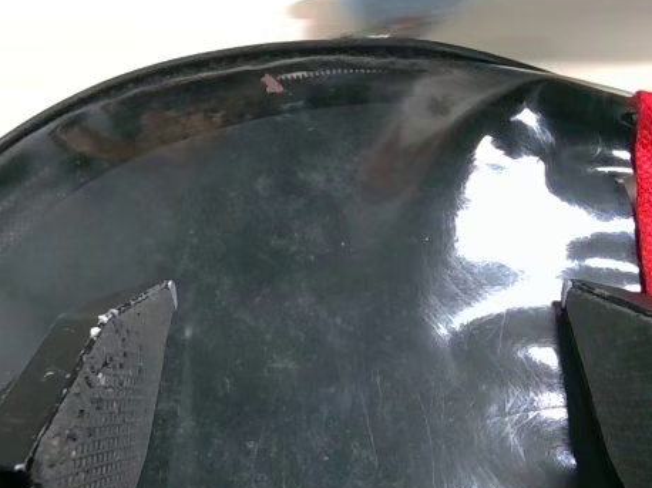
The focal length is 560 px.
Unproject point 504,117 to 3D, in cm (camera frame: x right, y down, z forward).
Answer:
(4.0, -2.8, 12.6)

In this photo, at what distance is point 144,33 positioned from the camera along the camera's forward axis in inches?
7.01

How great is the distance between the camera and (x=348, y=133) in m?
0.135

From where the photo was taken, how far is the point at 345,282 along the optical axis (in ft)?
0.364

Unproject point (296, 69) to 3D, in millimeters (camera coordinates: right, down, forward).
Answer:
(-7, -45, 145)

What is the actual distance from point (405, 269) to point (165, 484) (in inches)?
2.29

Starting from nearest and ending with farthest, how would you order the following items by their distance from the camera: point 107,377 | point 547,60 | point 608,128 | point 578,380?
1. point 107,377
2. point 578,380
3. point 608,128
4. point 547,60

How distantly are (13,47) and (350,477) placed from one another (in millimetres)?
170

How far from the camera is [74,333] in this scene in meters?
0.072

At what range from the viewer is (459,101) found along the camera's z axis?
5.16 inches

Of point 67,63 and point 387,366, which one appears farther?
point 67,63

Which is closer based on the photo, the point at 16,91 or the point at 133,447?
the point at 133,447

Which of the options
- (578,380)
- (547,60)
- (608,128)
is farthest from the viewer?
(547,60)

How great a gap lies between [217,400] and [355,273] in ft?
0.117

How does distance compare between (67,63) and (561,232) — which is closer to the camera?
(561,232)

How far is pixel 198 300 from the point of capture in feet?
0.367

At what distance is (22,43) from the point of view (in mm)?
180

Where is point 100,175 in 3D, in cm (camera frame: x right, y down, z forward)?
(-5.5, -1.7, 13.6)

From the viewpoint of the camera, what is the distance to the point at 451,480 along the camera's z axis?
0.088m

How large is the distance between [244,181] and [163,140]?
0.027 meters

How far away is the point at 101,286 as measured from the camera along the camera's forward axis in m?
0.117

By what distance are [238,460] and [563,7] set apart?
6.22 inches

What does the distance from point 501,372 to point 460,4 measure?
0.123 m
